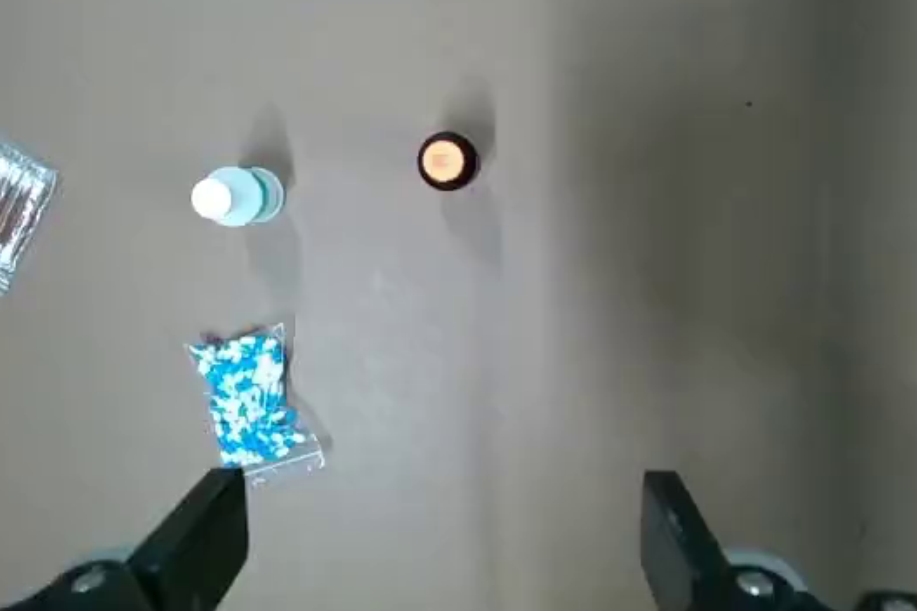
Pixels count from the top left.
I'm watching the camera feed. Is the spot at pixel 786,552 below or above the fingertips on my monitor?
The spot at pixel 786,552 appears below the fingertips in the picture.

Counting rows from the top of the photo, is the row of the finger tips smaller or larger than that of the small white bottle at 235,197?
The row number is larger for the finger tips.

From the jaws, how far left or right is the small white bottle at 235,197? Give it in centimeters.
Should be 18.2 centimeters left.

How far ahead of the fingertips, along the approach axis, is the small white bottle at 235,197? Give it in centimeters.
Around 34.8 centimeters forward.

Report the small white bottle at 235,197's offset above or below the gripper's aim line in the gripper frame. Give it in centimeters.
You'd move 5.6 centimeters up.

